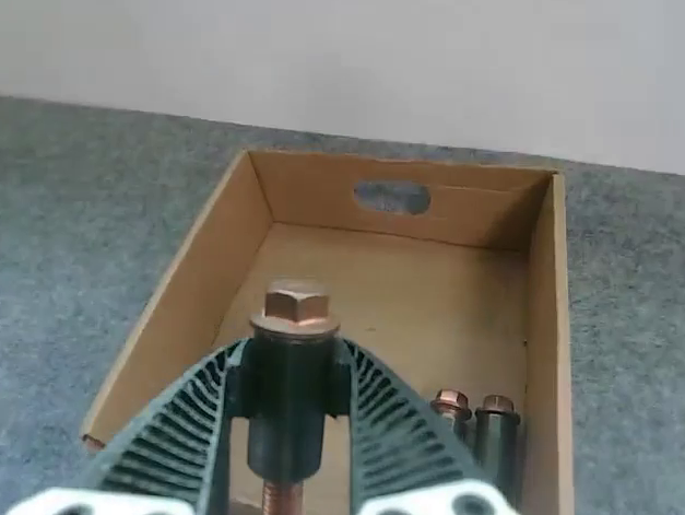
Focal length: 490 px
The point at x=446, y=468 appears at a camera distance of 8 centimeters.
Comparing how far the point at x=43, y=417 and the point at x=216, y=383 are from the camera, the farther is the point at x=43, y=417.
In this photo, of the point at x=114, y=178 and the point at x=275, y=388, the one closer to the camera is the point at x=275, y=388.
